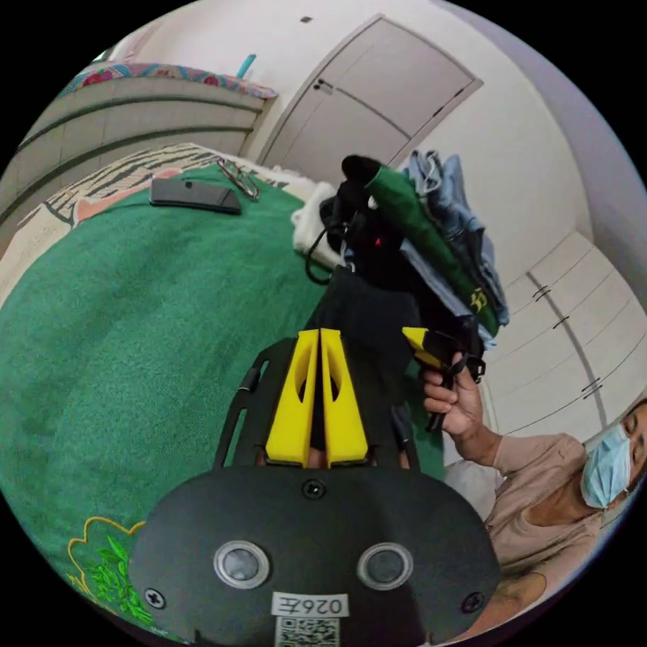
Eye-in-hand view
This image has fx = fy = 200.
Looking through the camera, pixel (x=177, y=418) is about 138 millimeters away.
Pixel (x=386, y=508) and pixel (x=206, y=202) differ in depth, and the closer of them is pixel (x=386, y=508).
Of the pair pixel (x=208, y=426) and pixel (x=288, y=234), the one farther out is pixel (x=288, y=234).
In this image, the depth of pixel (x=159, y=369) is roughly 149 millimeters.
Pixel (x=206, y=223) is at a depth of 280 millimeters.
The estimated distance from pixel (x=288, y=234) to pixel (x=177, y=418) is 360 millimeters.
